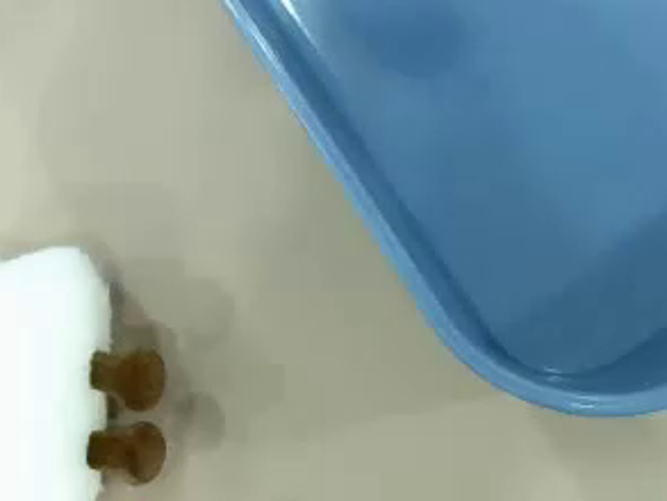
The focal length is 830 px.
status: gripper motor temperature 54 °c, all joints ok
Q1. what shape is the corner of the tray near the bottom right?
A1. smoothly rounded

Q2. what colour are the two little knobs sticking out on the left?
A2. they're brown.

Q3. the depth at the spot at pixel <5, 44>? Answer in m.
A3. Roughly 0.301 meters from the viewpoint.

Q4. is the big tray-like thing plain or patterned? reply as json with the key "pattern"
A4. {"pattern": "plain"}

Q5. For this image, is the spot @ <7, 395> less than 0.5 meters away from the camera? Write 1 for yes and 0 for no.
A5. 1

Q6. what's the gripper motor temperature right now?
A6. the gripper motor is at 54 °c.

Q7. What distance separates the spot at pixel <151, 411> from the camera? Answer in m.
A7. Approximately 0.260 meters.

